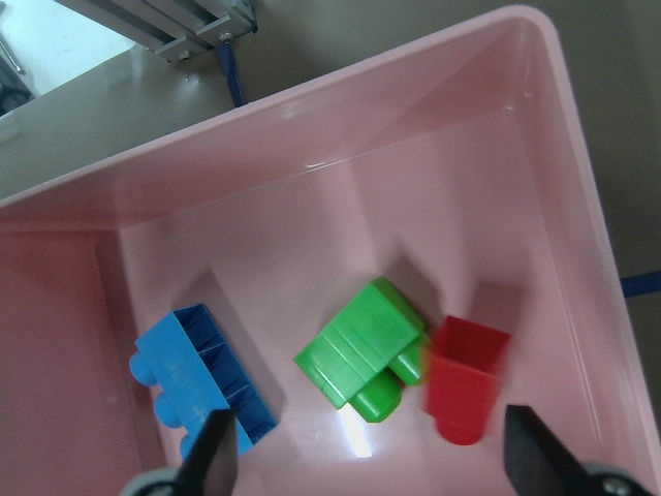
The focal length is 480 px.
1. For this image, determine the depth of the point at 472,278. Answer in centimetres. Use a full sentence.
The camera is separated from the point at 472,278 by 26.4 centimeters.
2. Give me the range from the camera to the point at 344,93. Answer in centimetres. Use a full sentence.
The point at 344,93 lies at roughly 19.3 centimeters from the camera.
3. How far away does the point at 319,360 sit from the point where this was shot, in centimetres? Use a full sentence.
The point at 319,360 sits 25.9 centimeters from the camera.
